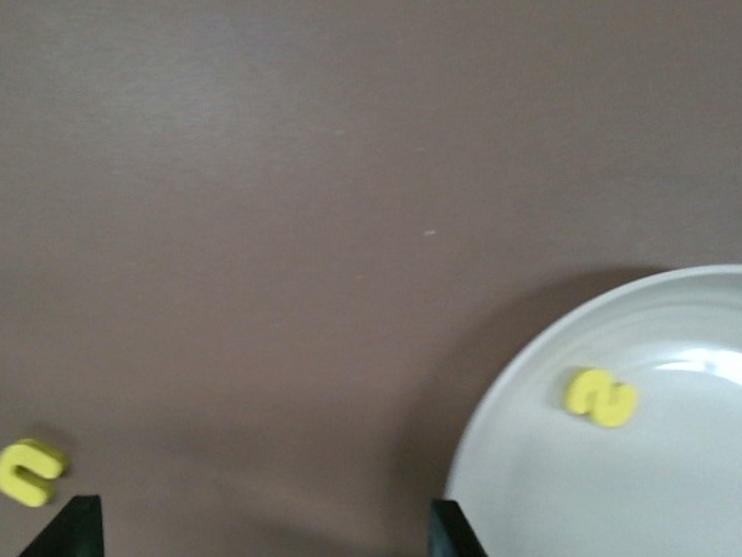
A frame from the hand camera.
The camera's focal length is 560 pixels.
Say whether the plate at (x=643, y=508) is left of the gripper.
no

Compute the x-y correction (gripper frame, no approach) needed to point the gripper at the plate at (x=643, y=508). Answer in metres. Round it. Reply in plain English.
Go 0.15 m right and 0.03 m down.

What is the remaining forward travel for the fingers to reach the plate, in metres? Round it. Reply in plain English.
Around 0.06 m to go.

